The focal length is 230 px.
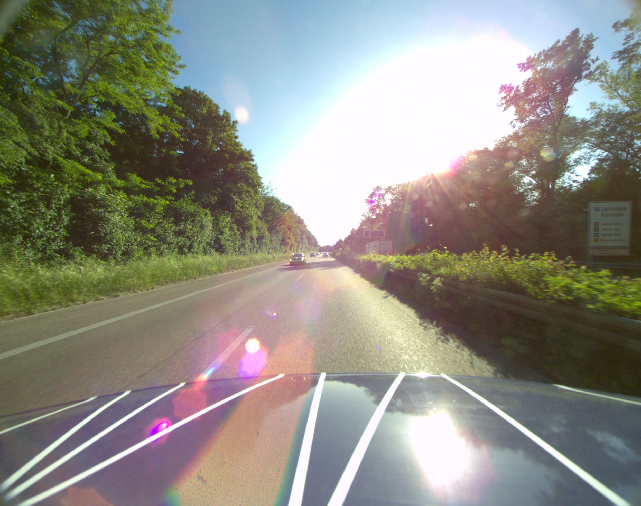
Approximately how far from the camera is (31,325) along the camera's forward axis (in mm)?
6082

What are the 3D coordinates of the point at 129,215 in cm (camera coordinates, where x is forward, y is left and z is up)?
(1586, 1273, 252)

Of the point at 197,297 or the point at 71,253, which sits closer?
the point at 197,297

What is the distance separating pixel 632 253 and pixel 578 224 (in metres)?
3.30

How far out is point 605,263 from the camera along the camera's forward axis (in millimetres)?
14019

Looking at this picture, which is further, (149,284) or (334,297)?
(149,284)

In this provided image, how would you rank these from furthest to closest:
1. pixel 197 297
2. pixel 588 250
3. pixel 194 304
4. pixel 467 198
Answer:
1. pixel 467 198
2. pixel 588 250
3. pixel 197 297
4. pixel 194 304

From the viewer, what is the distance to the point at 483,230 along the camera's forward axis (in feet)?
94.3

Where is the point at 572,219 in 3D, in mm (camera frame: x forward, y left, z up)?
(18164, -19883, 2603)

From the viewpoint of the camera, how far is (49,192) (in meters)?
11.5

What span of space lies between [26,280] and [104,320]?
11.0 ft

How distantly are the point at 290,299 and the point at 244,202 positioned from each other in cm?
3346

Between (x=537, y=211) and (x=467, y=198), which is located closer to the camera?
(x=537, y=211)

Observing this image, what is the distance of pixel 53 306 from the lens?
7269 millimetres

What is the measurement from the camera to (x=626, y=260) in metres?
12.9

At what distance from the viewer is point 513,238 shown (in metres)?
24.5

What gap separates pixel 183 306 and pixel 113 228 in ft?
32.4

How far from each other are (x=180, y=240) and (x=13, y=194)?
31.8ft

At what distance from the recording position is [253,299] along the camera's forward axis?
858 centimetres

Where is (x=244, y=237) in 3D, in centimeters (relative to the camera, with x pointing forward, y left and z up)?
(3388, 1089, 224)

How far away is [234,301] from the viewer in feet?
27.3

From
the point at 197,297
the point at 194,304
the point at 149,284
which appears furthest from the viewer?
the point at 149,284

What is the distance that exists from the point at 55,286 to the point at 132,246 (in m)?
8.44
